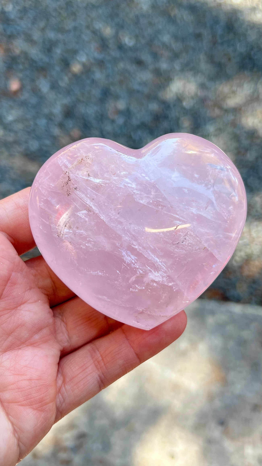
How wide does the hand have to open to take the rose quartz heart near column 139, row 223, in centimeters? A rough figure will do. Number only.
8
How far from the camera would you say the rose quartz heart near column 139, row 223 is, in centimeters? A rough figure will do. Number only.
23
